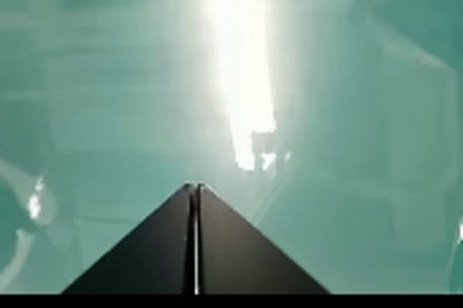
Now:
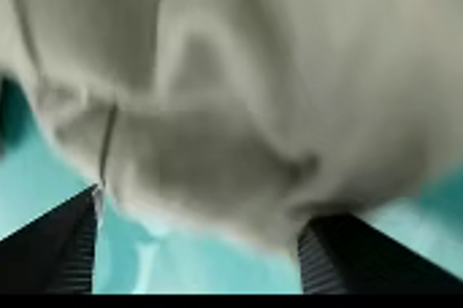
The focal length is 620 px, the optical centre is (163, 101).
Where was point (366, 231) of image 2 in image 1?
on the gripper
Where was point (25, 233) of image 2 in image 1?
on the gripper
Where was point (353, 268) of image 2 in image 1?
on the gripper
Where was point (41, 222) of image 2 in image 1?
on the gripper
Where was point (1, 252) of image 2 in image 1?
on the gripper
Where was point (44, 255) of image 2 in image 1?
on the gripper
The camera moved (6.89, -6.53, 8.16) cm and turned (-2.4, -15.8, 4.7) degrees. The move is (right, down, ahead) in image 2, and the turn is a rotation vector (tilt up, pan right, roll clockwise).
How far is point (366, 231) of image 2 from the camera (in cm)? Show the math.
Same point in image 1: it moves with the camera, so can't triangulate
Depth ≈ 15.4 cm
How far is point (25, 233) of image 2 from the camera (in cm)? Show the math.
Same point in image 1: it moves with the camera, so can't triangulate
Depth ≈ 15.7 cm
